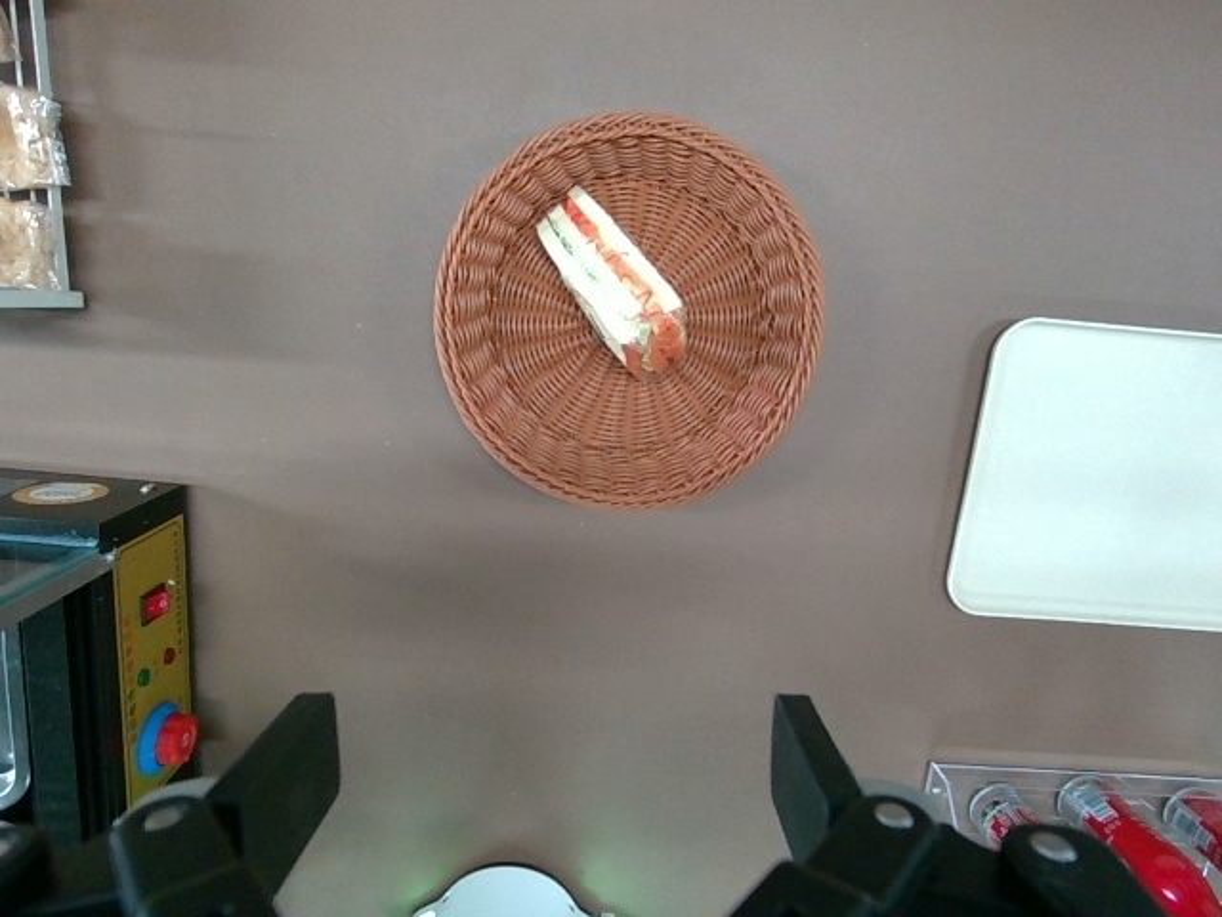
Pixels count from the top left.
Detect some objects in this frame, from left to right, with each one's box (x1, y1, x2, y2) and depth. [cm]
black yellow electric machine: [0, 468, 199, 846], 53.5 cm
round wicker basket: [435, 113, 823, 508], 60.4 cm
packaged bread: [537, 187, 687, 378], 48.9 cm
clear plastic tray: [924, 762, 1222, 896], 70.4 cm
white rectangular tray: [947, 319, 1222, 630], 65.1 cm
red soda can: [968, 783, 1039, 850], 69.0 cm
red soda can: [1058, 776, 1222, 917], 68.3 cm

